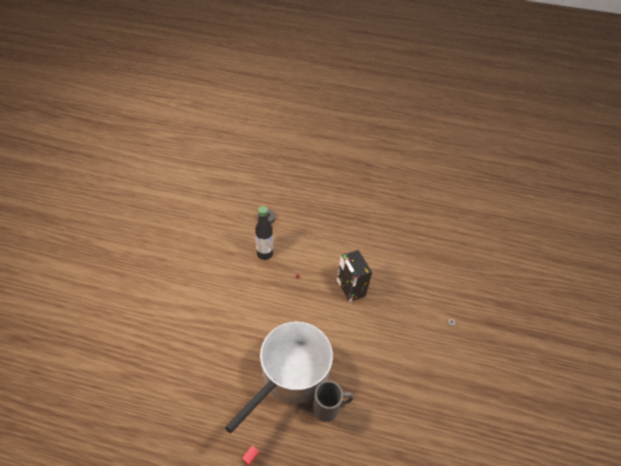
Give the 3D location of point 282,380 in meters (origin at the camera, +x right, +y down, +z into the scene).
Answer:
(-0.081, 0.431, 1.269)

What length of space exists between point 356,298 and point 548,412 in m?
0.644

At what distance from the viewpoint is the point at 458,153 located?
6.622 ft

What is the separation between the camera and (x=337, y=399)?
121.4 cm

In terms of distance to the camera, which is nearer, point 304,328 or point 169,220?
point 304,328

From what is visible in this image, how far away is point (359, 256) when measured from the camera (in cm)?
140.5

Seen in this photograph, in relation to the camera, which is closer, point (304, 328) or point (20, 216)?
point (304, 328)

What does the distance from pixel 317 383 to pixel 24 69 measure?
2.307m

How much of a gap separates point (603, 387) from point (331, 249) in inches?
37.35

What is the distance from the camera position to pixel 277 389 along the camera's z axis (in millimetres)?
1183

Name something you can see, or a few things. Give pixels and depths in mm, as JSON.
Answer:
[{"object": "pot", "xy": [290, 366], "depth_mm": 1297}, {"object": "bottle", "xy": [264, 235], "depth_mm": 1455}, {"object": "box", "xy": [354, 276], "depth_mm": 1353}, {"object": "mug", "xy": [329, 398], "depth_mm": 1240}]

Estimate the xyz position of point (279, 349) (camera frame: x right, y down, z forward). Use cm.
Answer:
(-9.4, 35.7, 133.2)

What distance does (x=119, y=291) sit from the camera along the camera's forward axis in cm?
144.2

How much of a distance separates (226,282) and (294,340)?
32.3cm

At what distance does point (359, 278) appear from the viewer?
136.4 centimetres

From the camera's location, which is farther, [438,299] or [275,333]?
[438,299]

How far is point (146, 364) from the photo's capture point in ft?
4.209

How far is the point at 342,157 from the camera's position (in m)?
1.957
